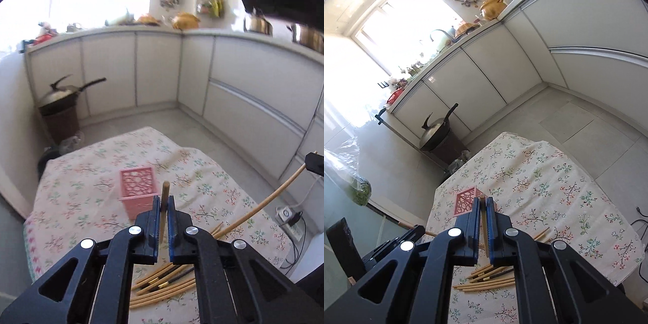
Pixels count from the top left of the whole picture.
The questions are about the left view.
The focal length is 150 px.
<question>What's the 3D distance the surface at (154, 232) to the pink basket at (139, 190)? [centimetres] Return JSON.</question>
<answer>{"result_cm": 26.6}</answer>
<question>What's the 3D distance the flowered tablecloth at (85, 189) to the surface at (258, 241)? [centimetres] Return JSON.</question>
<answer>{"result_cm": 47.2}</answer>
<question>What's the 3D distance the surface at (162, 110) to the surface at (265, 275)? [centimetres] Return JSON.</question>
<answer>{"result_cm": 145.6}</answer>
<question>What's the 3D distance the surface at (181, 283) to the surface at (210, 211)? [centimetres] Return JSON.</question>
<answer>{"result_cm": 19.1}</answer>
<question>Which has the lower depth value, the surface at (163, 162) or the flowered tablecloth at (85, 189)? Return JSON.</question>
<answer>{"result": "flowered tablecloth at (85, 189)"}</answer>
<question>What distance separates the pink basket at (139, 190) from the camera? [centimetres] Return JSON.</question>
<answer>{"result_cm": 34.1}</answer>
